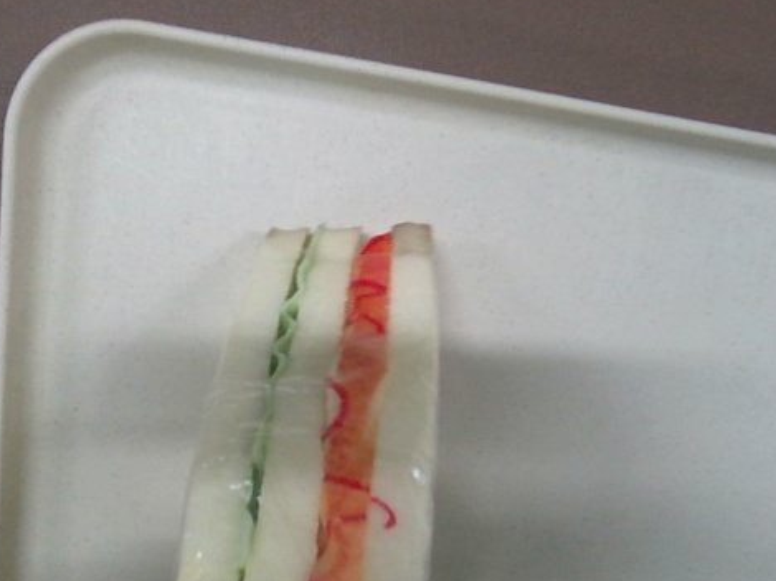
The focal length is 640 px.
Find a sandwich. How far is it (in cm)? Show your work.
Position in the image: (314, 510)
Endpoints: (188, 481), (432, 522)
Apparent size = sqrt((432 - 188)^2 + (522 - 481)^2) = 247 px
Actual size: about 4.8 cm
Distance from the camera = focal length * actual size / apparent size = 640 * 4.8 / 247 = 12.4 cm
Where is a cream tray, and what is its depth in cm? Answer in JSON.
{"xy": [610, 312], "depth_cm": 19.8}
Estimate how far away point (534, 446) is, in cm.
20.5
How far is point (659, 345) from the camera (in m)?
0.201
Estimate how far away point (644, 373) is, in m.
0.203
